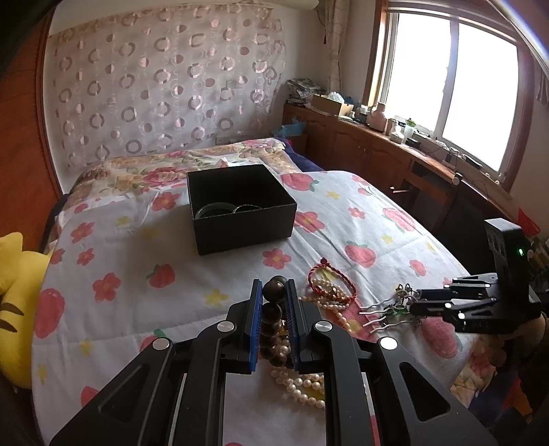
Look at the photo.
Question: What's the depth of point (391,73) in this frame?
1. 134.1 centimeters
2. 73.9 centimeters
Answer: 1. 134.1 centimeters

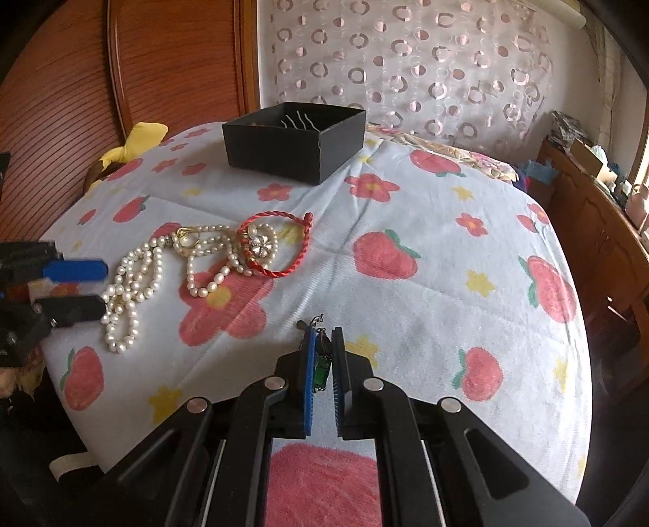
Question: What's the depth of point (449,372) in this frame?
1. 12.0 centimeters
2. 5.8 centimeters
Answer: 1. 12.0 centimeters

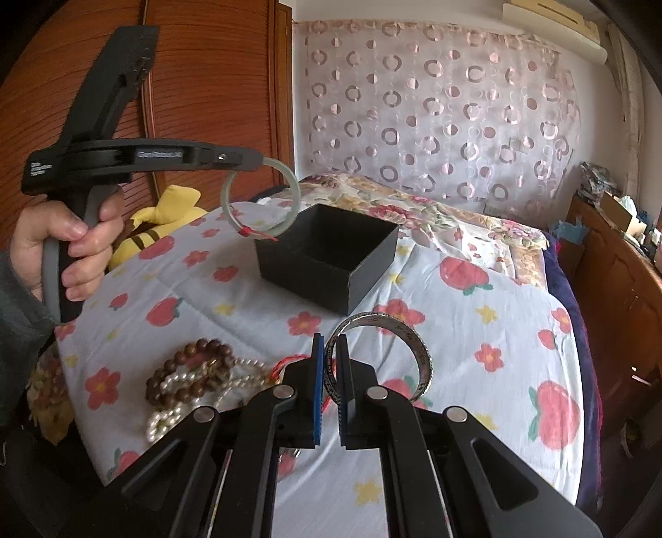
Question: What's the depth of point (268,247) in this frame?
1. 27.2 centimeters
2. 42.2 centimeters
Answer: 1. 27.2 centimeters

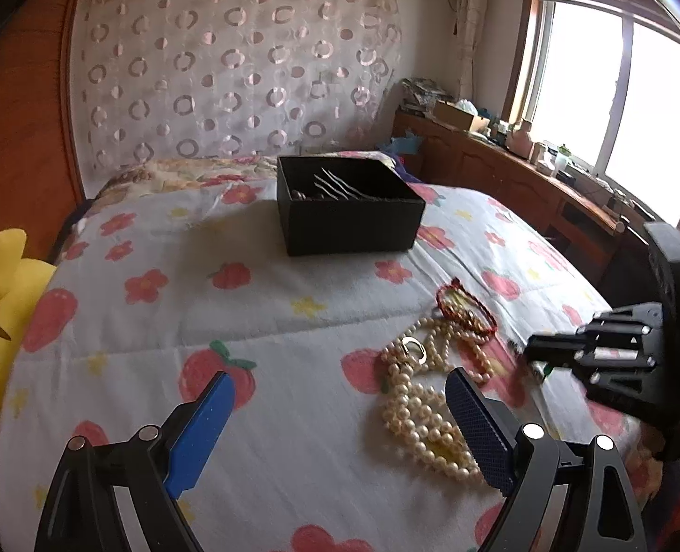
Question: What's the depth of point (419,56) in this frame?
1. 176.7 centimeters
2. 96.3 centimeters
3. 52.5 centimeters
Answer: 1. 176.7 centimeters

